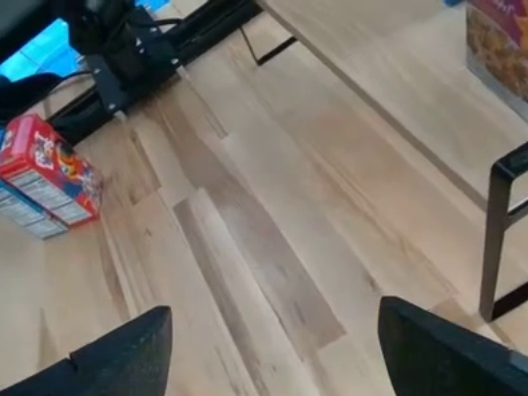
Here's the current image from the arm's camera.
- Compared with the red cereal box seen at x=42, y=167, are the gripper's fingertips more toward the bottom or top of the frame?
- Bottom
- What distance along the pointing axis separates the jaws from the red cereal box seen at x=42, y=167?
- 36.9 centimetres
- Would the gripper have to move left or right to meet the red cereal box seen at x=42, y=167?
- Left
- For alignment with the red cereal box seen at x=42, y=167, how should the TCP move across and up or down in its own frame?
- Left by 21.9 centimetres, down by 3.4 centimetres
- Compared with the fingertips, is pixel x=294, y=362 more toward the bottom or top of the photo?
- Bottom
